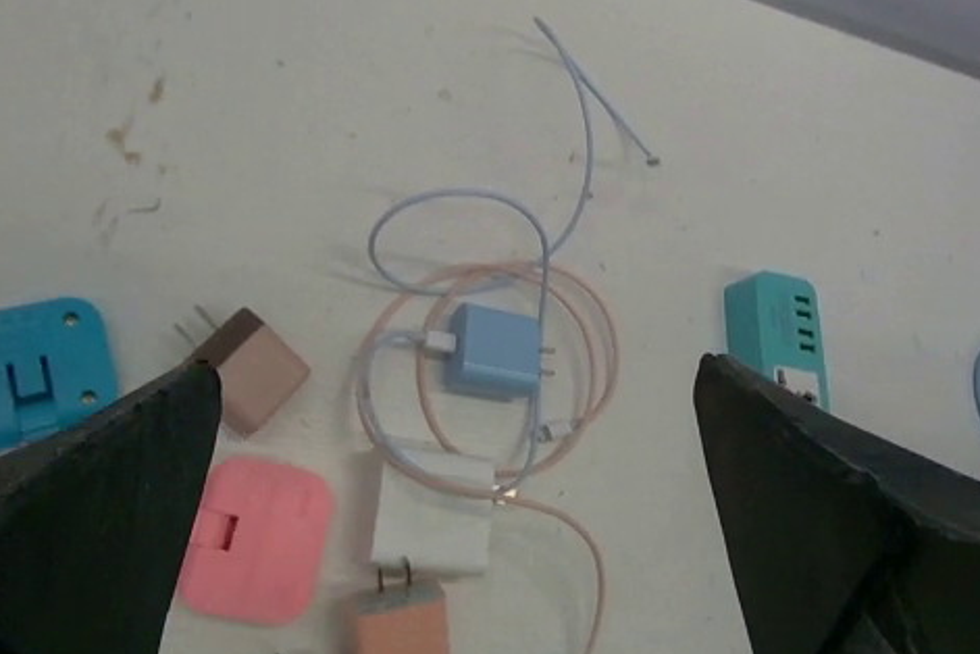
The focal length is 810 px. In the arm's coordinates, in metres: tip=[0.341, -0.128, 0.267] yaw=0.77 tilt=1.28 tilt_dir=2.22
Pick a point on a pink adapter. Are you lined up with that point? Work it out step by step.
Pink adapter: pixel (252, 536)
Spot straight below the gripper: (265, 498)
Error right in the image ≈ -0.003 m
Error up in the image ≈ -0.016 m
Image right, in the arm's axes = (cos(yaw), sin(yaw)) = (cos(0.77), sin(0.77)) = (0.718, 0.696)
Image up, in the arm's axes = (-sin(yaw), cos(yaw)) = (-0.696, 0.718)
Move = error right × image right + error up × image up = -0.003 × (0.718, 0.696) + (-0.016) × (-0.696, 0.718) = (0.009, -0.014) m
Target = tip + move = (0.341, -0.128) + (0.009, -0.014) = (0.350, -0.142) m
Length of the move = √(0.009² + (-0.014)²) = 0.017 m
Lined up (within 0.02 m)? 0.017 < 0.02, so yes
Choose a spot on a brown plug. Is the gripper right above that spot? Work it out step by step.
Brown plug: pixel (252, 367)
Spot straight below the gripper: (265, 498)
Error right in the image ≈ -0.013 m
Error up in the image ≈ 0.054 m
Image right, in the arm's axes = (cos(yaw), sin(yaw)) = (cos(0.77), sin(0.77)) = (0.718, 0.696)
Image up, in the arm's axes = (-sin(yaw), cos(yaw)) = (-0.696, 0.718)
Move = error right × image right + error up × image up = -0.013 × (0.718, 0.696) + 0.054 × (-0.696, 0.718) = (-0.047, 0.030) m
Target = tip + move = (0.341, -0.128) + (-0.047, 0.030) = (0.294, -0.098) m
Length of the move = √((-0.047)² + 0.030²) = 0.056 m
Lined up (within 0.02 m)? 0.056 ≥ 0.02, so no
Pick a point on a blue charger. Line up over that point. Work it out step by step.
Blue charger: pixel (496, 348)
Spot straight below the gripper: (265, 498)
Error right in the image ≈ 0.104 m
Error up in the image ≈ 0.076 m
Image right, in the arm's axes = (cos(yaw), sin(yaw)) = (cos(0.77), sin(0.77)) = (0.718, 0.696)
Image up, in the arm's axes = (-sin(yaw), cos(yaw)) = (-0.696, 0.718)
Move = error right × image right + error up × image up = 0.104 × (0.718, 0.696) + 0.076 × (-0.696, 0.718) = (0.022, 0.127) m
Target = tip + move = (0.341, -0.128) + (0.022, 0.127) = (0.363, -0.001) m
Length of the move = √(0.022² + 0.127²) = 0.129 m
Lined up to begin with (within 0.02 m)? 0.129 ≥ 0.02, so no
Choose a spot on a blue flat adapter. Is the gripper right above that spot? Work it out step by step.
Blue flat adapter: pixel (23, 371)
Spot straight below the gripper: (265, 498)
Error right in the image ≈ -0.104 m
Error up in the image ≈ 0.045 m
Image right, in the arm's axes = (cos(yaw), sin(yaw)) = (cos(0.77), sin(0.77)) = (0.718, 0.696)
Image up, in the arm's axes = (-sin(yaw), cos(yaw)) = (-0.696, 0.718)
Move = error right × image right + error up × image up = -0.104 × (0.718, 0.696) + 0.045 × (-0.696, 0.718) = (-0.106, -0.040) m
Target = tip + move = (0.341, -0.128) + (-0.106, -0.040) = (0.235, -0.168) m
Length of the move = √((-0.106)² + (-0.040)²) = 0.113 m
Lined up (within 0.02 m)? 0.113 ≥ 0.02, so no
